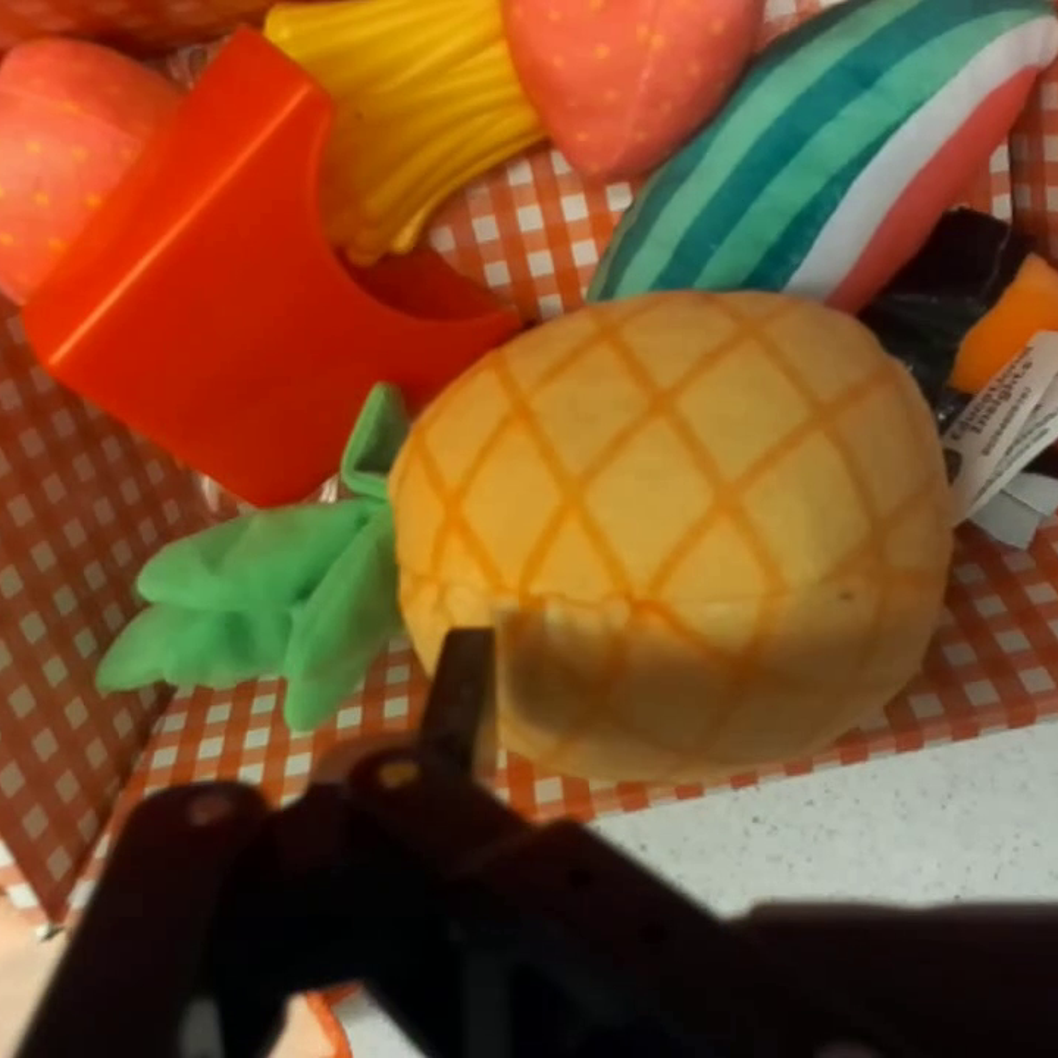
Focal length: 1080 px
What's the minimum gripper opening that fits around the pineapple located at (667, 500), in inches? 3.5 inches
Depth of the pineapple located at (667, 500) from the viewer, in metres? 0.153 metres
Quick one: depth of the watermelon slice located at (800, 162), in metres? 0.192 metres
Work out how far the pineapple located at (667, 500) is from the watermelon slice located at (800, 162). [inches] 3.0 inches
